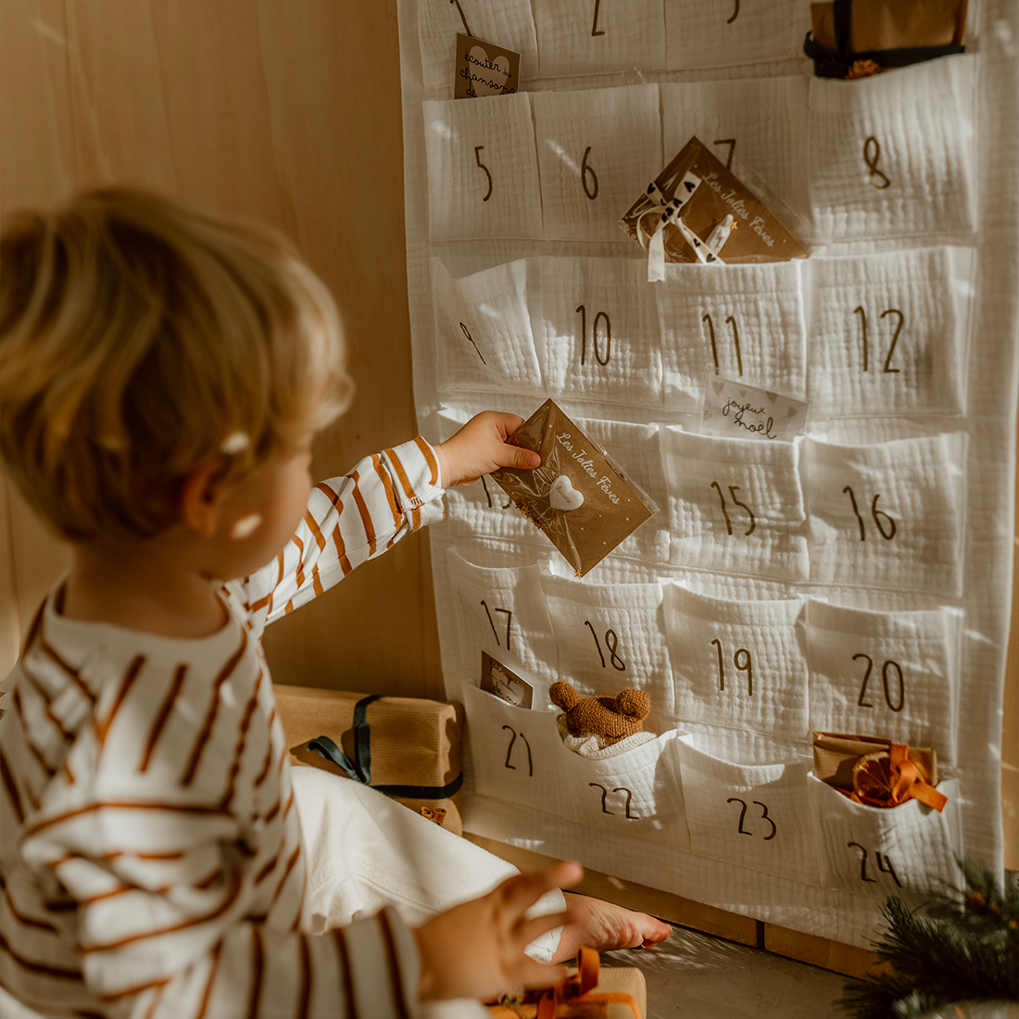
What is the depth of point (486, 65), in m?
0.889
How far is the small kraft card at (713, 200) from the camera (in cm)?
80.3
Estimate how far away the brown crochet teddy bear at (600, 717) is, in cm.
94.7
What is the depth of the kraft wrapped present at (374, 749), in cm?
109.8
